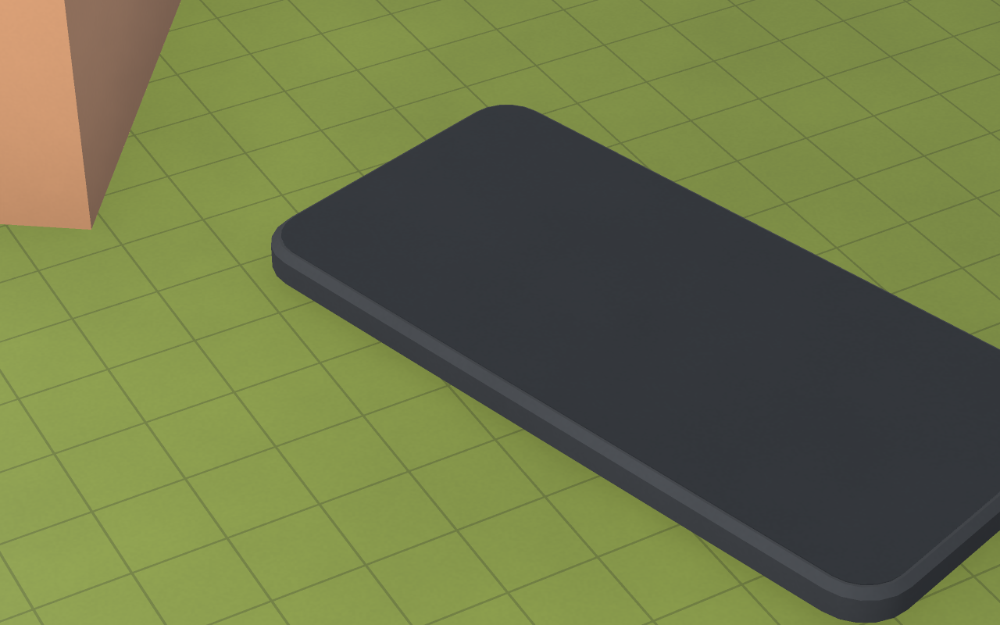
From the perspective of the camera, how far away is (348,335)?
1.524ft

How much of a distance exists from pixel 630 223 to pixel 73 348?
10.9 centimetres

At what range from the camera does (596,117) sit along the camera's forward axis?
524 millimetres

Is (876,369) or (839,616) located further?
(876,369)

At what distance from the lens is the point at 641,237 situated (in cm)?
47.6

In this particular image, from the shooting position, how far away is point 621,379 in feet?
1.448

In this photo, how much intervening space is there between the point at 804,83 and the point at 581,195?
0.244 ft

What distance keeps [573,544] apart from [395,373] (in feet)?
0.183

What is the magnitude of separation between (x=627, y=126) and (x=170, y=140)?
9.6 centimetres

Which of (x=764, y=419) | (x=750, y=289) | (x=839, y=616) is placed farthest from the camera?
(x=750, y=289)

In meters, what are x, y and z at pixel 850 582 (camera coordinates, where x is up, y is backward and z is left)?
(-0.044, -0.401, -0.057)

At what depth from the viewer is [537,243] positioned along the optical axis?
474 millimetres

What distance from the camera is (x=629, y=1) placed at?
0.562 metres

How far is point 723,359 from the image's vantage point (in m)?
0.446

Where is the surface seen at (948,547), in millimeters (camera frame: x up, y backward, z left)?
(-39, -409, -74)

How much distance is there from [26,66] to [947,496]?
189 millimetres

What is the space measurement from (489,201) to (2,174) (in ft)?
0.313

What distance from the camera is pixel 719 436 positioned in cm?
42.9

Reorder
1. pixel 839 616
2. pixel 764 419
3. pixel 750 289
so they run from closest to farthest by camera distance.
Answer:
1. pixel 839 616
2. pixel 764 419
3. pixel 750 289

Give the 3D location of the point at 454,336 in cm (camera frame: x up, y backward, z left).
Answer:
(-0.4, -45.1, 0.8)

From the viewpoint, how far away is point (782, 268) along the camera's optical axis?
468mm

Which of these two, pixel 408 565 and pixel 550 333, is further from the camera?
pixel 550 333
